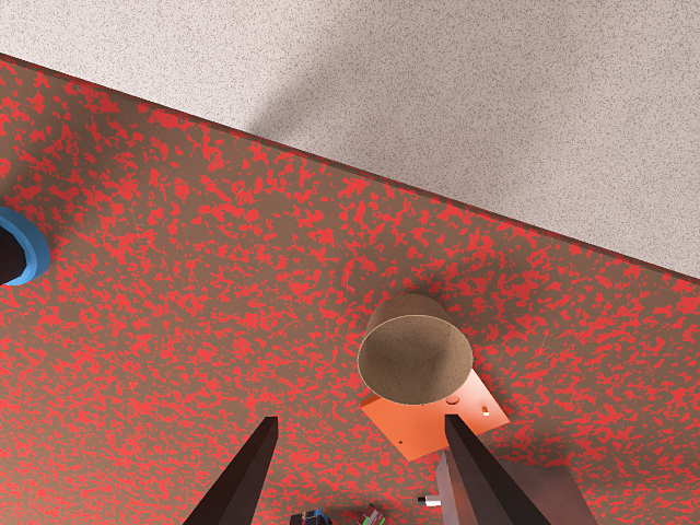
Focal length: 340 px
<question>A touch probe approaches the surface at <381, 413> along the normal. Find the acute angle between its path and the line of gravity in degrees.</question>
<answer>0 degrees.</answer>
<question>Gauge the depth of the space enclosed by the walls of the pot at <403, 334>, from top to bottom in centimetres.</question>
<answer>5 cm.</answer>
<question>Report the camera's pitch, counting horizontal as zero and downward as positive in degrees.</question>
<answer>66 degrees.</answer>
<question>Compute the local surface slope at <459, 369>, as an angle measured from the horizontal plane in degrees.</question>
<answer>80 degrees.</answer>
